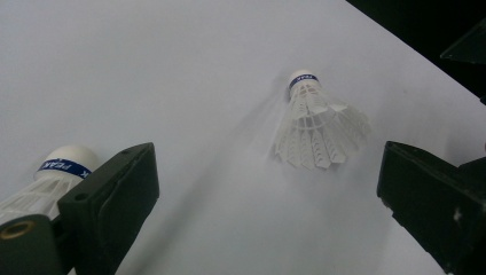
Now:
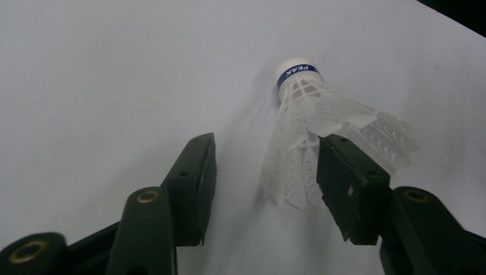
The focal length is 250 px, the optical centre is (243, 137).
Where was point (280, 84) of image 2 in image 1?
[291, 85]
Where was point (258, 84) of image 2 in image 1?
[276, 84]
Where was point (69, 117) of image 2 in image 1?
[152, 87]
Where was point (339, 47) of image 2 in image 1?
[336, 66]
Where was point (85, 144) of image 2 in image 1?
[162, 106]
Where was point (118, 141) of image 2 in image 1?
[183, 107]
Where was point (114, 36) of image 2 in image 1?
[180, 37]
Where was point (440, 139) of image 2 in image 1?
[400, 141]
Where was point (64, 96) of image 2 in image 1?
[149, 74]
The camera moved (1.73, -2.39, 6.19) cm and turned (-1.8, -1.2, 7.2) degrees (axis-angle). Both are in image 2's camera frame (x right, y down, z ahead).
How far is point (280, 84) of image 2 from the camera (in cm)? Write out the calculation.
In image 1: (291, 85)
Lens distortion: small
With the camera's turn undone = (291, 85) rotated by (1.8, 1.2, -7.2) degrees = (289, 71)
Disparity in y = 71 − 84 = -13 px
Pixels from centre = 71 − 137 = -66 px
Depth = (focal length × move down − pixels from centre × move ahead) ÷ disparity = (250 × (-2.39) − (-66) × 6.19) ÷ (-13) = (-597.5 − (-408.54)) ÷ (-13) = -188.96 ÷ (-13) = 14.5 cm
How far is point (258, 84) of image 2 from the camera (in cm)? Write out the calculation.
In image 1: (276, 84)
Lens distortion: small
With the camera's turn undone = (276, 84) rotated by (1.8, 1.2, -7.2) degrees = (274, 71)
Disparity in x = 274 − 258 = 16 px
Pixels from centre = 274 − 243 = 31 px
Depth = (focal length × move right − pixels from centre × move ahead) ÷ disparity = (250 × 1.73 − 31 × 6.19) ÷ 16 = (432.5 − 191.89) ÷ 16 = 240.61 ÷ 16 = 15.0 cm
